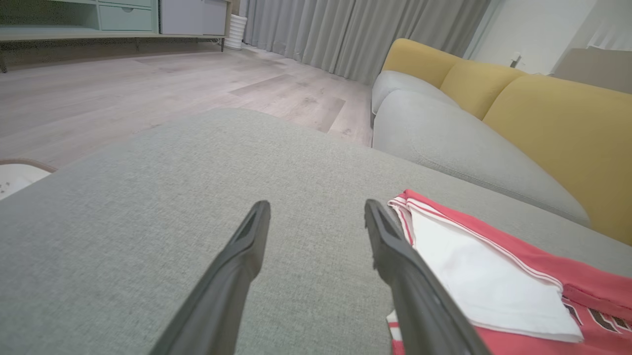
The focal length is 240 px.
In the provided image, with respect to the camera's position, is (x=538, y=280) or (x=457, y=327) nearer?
(x=457, y=327)

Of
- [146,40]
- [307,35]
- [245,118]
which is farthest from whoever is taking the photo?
[307,35]

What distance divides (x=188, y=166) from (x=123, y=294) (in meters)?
0.148

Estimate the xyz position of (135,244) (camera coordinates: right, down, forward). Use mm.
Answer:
(-134, 42, 176)

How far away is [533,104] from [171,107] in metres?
1.738

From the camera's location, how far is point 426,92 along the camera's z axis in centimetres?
160.7

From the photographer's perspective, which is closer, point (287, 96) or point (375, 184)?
point (375, 184)

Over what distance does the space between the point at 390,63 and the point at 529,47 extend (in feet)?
3.965

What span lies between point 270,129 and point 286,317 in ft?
0.996

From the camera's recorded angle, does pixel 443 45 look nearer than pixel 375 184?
No

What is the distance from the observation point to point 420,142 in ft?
2.272

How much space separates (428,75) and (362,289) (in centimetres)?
282.0

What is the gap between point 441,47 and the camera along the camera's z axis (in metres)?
3.048

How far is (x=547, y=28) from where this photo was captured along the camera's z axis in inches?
62.50

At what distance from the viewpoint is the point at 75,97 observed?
1025mm

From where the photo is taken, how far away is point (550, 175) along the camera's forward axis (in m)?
0.779

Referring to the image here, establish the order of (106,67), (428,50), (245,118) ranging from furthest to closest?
(428,50)
(106,67)
(245,118)

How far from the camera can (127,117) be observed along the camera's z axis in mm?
1013

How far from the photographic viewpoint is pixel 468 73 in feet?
6.248

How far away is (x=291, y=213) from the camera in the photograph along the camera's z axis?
235mm

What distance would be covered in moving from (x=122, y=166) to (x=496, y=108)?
172.4 centimetres

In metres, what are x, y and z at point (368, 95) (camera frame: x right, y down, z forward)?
(0.607, -1.076, 2.798)

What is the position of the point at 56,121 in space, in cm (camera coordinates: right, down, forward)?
(-98.4, -25.4, 85.9)
